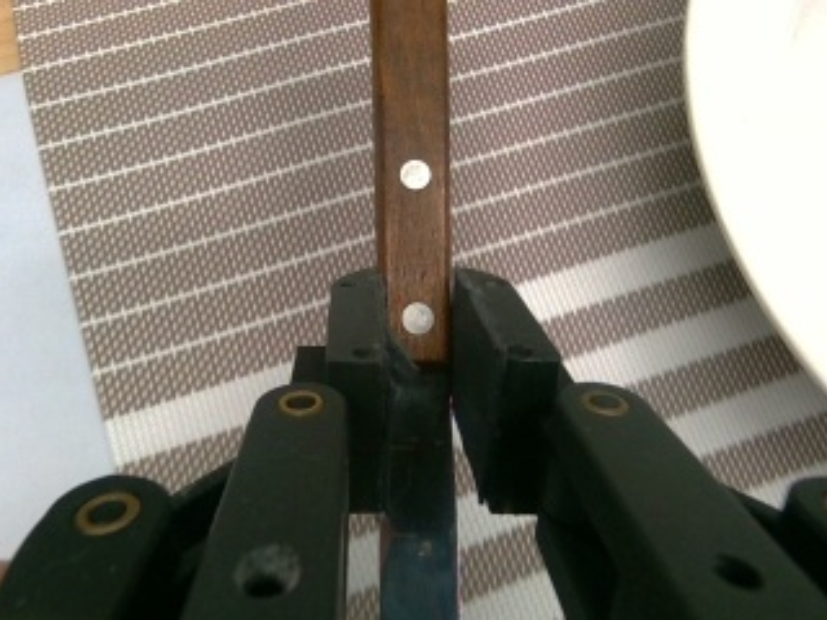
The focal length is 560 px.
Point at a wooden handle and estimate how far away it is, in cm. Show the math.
Location: (422, 200)
Endpoints: (375, 182), (447, 181)
Span in the image = √((447 - 375)² + (182 - 181)²) = 72 px
True span ≈ 1.2 cm
Depth = focal length · true span / span in the image = 560 · 1.2 / 72 = 9.3 cm
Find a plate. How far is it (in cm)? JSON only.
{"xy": [794, 60], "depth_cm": 14.8}
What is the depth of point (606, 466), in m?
0.061
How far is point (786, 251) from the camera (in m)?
0.122
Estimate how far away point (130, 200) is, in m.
0.152
